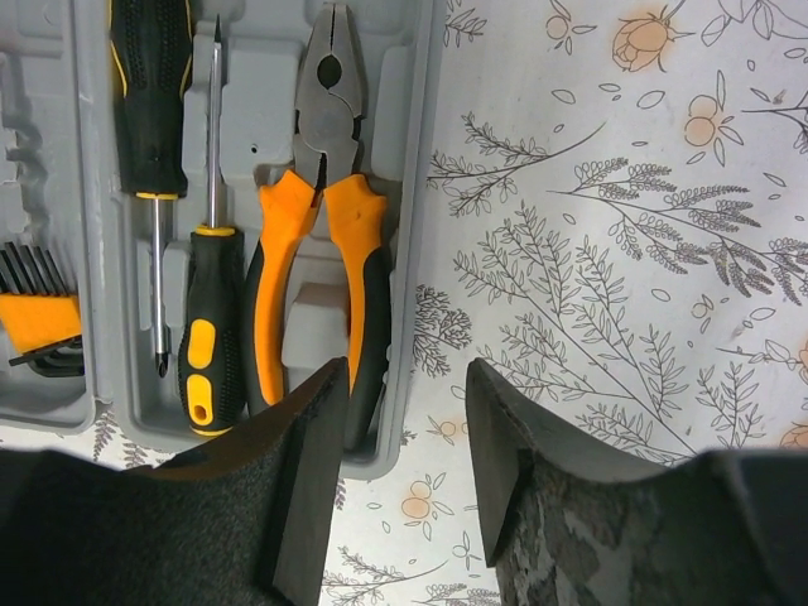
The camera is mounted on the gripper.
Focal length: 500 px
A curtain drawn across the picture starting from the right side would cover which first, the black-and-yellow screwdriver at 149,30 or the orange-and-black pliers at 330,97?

the orange-and-black pliers

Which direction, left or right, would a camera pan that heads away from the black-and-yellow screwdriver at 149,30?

right

